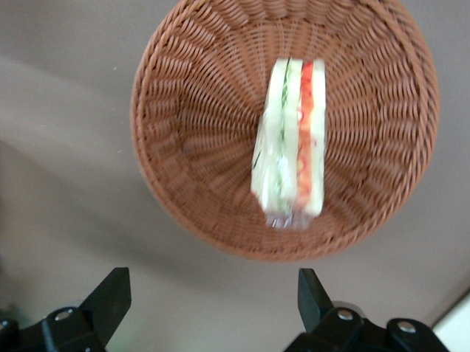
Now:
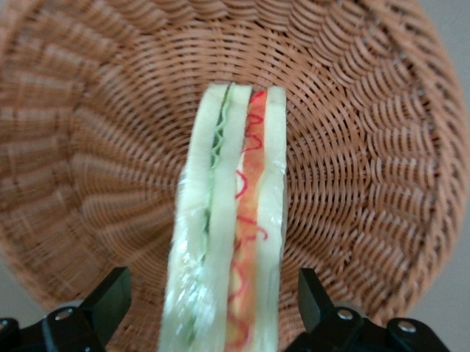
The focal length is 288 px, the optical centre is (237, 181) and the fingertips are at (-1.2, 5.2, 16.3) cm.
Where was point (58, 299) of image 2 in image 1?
[175, 203]
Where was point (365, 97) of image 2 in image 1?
[375, 64]
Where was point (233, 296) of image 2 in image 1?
[299, 173]
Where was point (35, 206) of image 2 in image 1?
[161, 143]
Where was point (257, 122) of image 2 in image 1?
[307, 82]
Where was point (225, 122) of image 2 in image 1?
[288, 82]
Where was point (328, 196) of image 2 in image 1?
[351, 133]
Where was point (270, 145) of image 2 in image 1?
[316, 95]
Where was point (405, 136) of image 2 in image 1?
[400, 88]
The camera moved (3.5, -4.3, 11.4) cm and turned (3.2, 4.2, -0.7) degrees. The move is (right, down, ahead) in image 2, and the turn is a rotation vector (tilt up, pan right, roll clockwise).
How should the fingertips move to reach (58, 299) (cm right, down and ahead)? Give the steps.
Same point in image 1: (175, 203)
Lens distortion: small
Without the rotation = (175, 203) rotated by (-3.2, -4.2, 0.7) degrees = (152, 219)
Parallax in x = 152 - 58 = 94 px
Pixels from centre = 152 - 237 = -85 px
Depth = (focal length * move right - pixels from centre * move ahead) / parallax = (288 * 3.5 - (-85) * 11.4) / 94 = (1008 - (-969)) / 94 = 1977 / 94 = 21.0 cm
Right of the camera ~ -13.2 cm
Down from the camera ~ 8.8 cm
Offset = (right, down, depth) - fingertips = (-13.2, 8.8, 21.0) - (-1.2, 5.2, 16.3) = (-12.0, 3.6, 4.7) cm
Between the fingers? no
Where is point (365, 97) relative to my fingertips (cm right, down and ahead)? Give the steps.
Same point in image 1: (375, 64)
Lens distortion: small
Without the rotation = (375, 64) rotated by (-3.2, -4.2, 0.7) degrees = (349, 87)
Parallax in x = 349 - 365 = -16 px
Pixels from centre = 349 - 237 = 112 px
Depth = (focal length * move right - pixels from centre * move ahead) / parallax = (288 * 3.5 - 112 * 11.4) / (-16) = (1008 - 1276.8) / (-16) = -268.8 / (-16) = 16.8 cm
Right of the camera = (x - centre x) * depth / focal length = (365 - 237) * 16.8 / 288 = 7.5 cm
Down from the camera = (y - centre y) * depth / focal length = (97 - 181) * 16.8 / 288 = -4.9 cm
Offset = (right, down, depth) - fingertips = (7.5, -4.9, 16.8) - (-1.2, 5.2, 16.3) = (8.7, -10.1, 0.5) cm
Between the fingers? no
